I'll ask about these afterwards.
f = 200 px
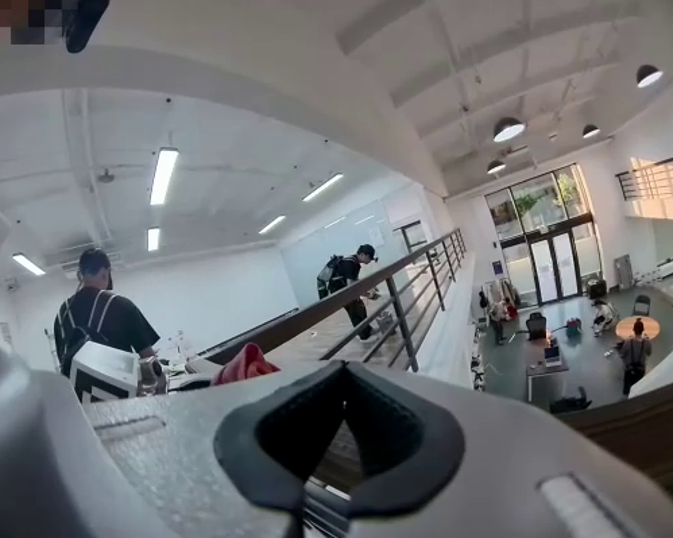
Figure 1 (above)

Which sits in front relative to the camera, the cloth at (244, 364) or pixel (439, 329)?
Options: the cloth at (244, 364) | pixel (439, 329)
the cloth at (244, 364)
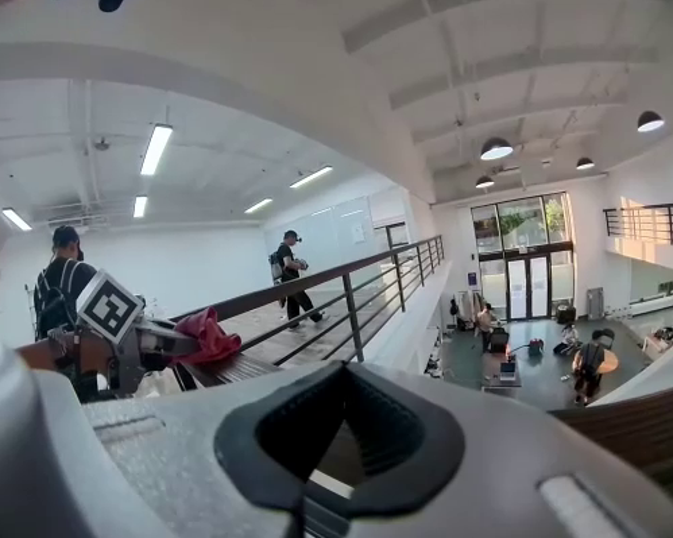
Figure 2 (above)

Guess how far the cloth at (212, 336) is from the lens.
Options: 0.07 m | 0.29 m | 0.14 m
0.29 m
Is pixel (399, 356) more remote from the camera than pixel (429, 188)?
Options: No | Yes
No
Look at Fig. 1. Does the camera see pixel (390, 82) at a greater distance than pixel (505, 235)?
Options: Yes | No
No
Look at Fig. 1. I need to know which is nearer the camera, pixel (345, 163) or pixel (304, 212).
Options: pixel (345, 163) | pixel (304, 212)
pixel (345, 163)
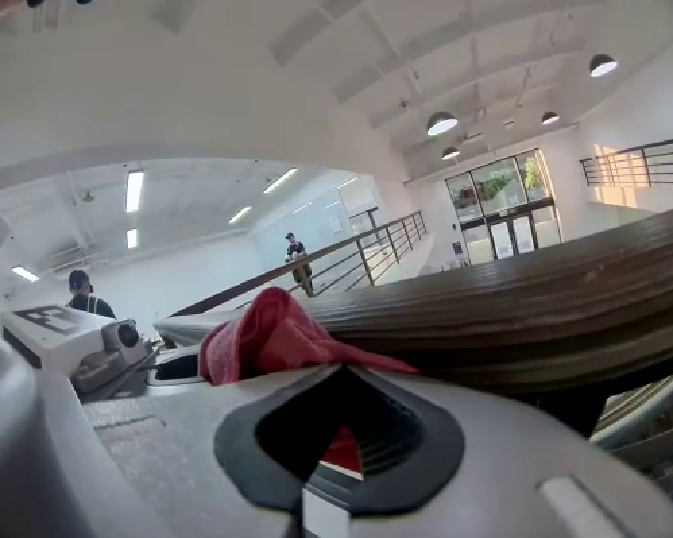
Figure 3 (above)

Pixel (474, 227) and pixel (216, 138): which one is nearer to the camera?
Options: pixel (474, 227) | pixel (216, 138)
pixel (216, 138)
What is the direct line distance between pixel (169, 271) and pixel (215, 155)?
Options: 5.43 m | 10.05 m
5.43 m
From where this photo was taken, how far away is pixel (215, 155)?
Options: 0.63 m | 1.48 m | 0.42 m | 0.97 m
1.48 m
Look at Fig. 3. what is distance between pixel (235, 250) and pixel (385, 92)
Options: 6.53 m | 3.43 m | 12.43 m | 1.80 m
6.53 m
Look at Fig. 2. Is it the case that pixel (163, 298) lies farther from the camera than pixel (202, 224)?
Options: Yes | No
No
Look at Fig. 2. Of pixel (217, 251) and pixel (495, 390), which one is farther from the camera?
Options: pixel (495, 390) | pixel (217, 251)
pixel (217, 251)
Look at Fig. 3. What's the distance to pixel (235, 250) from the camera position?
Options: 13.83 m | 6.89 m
6.89 m
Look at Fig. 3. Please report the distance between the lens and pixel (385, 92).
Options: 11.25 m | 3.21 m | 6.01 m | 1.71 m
3.21 m
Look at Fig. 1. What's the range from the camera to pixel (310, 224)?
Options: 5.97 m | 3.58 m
5.97 m
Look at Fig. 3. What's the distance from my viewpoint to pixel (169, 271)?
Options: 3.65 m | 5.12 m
5.12 m
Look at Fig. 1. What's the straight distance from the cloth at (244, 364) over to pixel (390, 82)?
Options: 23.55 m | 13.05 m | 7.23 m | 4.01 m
4.01 m
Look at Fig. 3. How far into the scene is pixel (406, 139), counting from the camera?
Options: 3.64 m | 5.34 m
5.34 m
